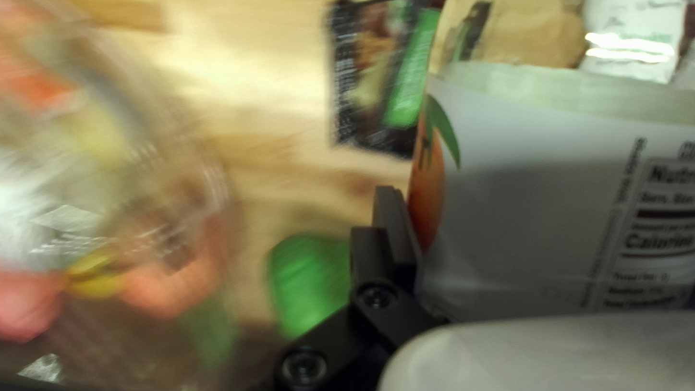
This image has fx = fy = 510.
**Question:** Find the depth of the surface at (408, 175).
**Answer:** 34.6 cm.

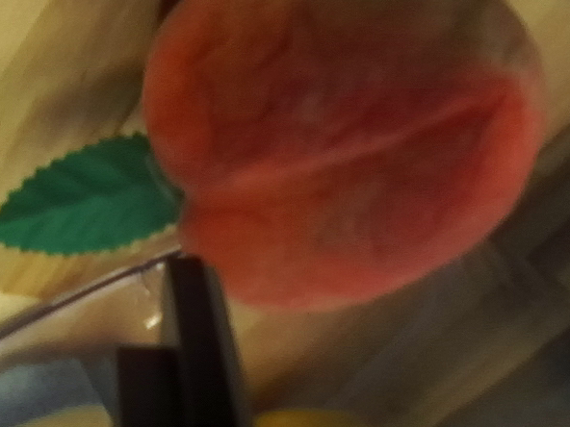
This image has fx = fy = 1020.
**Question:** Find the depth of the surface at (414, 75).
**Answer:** 18.4 cm.

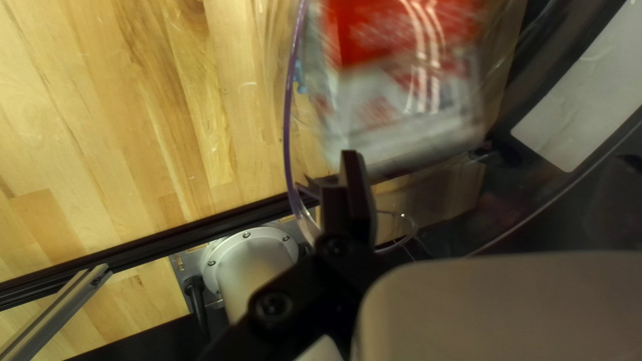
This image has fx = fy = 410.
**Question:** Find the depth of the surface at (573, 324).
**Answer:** 6.8 cm.

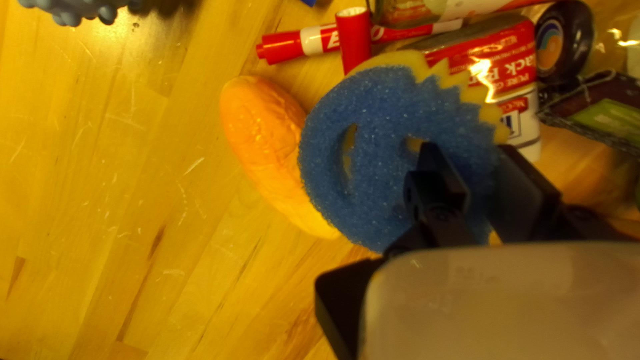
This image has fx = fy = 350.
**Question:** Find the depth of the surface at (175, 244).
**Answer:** 30.0 cm.

